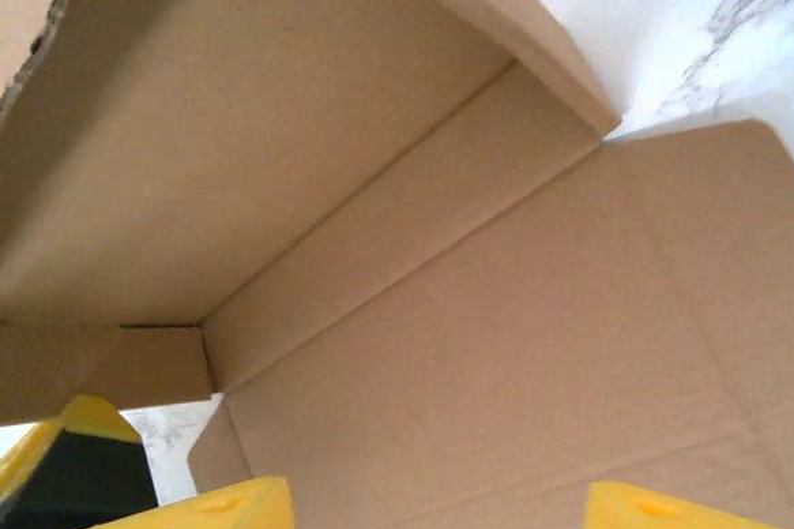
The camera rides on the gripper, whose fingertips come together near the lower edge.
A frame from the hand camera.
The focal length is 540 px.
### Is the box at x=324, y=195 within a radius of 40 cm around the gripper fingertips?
Yes

